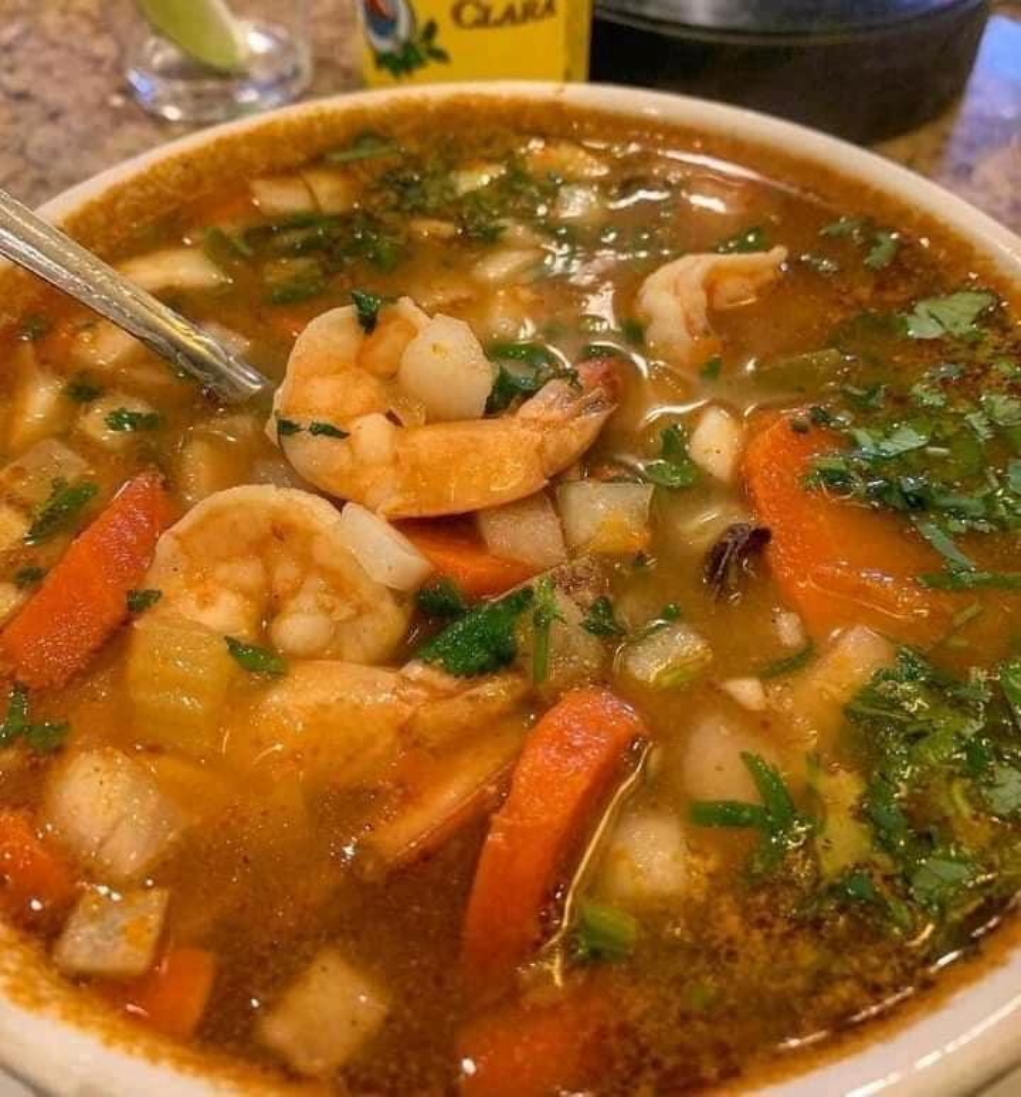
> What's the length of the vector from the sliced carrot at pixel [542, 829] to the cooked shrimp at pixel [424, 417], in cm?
roughly 8.3 centimetres
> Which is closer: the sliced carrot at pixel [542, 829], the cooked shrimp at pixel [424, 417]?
The sliced carrot is nearer the lens.
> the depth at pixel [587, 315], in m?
Its depth is about 0.370 metres.
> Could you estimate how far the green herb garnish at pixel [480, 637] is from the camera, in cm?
It's roughly 29.5 centimetres from the lens.
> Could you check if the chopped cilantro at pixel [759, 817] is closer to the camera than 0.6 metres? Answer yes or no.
Yes.
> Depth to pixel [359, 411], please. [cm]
The camera is 32.1 centimetres from pixel [359, 411].
